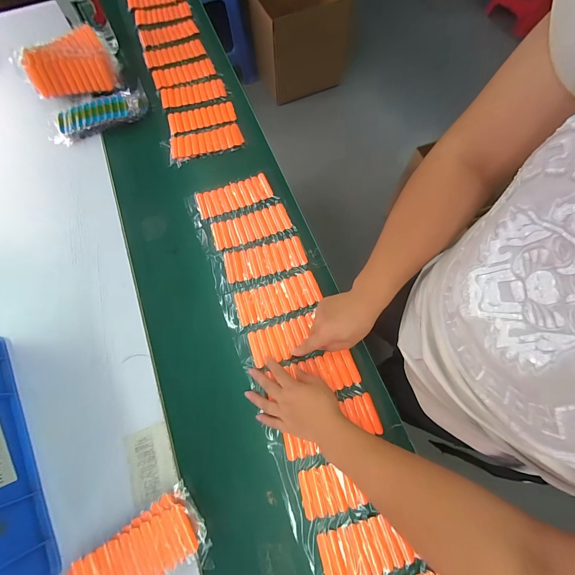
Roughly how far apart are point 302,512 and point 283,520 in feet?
0.10

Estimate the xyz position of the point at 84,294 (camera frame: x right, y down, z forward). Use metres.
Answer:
(-0.383, 0.015, 0.543)

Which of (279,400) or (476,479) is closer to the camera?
(279,400)

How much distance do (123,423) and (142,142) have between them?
1.974 feet

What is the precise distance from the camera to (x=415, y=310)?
39.2 centimetres

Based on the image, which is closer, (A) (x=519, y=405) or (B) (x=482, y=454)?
(A) (x=519, y=405)

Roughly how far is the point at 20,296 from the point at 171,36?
2.575 feet

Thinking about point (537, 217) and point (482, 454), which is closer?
point (537, 217)

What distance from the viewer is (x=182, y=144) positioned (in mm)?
661

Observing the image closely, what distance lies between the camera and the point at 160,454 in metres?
0.45

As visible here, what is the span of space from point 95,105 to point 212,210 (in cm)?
39.5

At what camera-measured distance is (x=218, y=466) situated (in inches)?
17.81

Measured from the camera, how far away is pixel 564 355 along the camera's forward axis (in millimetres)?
184

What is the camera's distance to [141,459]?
0.44 m

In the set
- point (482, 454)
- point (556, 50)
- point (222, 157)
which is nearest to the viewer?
point (556, 50)

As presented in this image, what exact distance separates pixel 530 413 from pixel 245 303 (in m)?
0.41

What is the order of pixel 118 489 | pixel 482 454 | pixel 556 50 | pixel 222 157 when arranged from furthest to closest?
pixel 222 157 > pixel 118 489 > pixel 482 454 > pixel 556 50

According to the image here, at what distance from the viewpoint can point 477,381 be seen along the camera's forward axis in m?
0.25

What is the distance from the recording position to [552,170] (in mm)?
190

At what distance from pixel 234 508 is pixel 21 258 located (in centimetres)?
62.3

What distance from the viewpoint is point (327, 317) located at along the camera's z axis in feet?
1.37

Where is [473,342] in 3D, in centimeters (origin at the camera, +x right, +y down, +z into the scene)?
(15.9, 4.8, 25.2)

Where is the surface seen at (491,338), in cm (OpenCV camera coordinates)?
(16.4, 4.1, 23.7)
